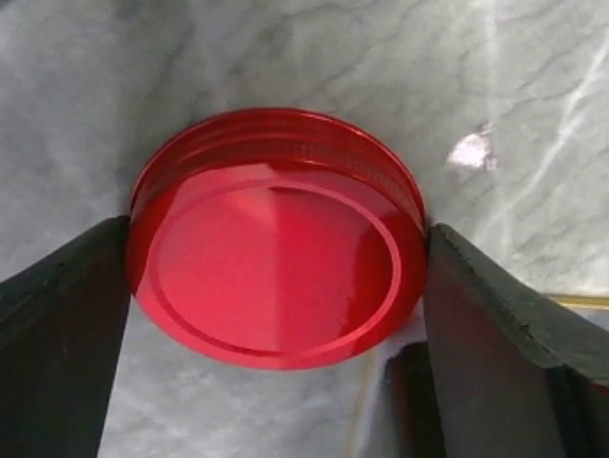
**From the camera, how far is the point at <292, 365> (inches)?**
Its depth is about 6.3 inches.

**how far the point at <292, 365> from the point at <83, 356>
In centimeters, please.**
About 5.5 centimeters.

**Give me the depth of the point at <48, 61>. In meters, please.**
Its depth is about 0.127 meters.

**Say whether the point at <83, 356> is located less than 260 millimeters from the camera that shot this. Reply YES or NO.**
YES

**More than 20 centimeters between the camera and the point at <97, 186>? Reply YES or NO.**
NO

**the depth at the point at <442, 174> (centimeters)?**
Maybe 14.3 centimeters.

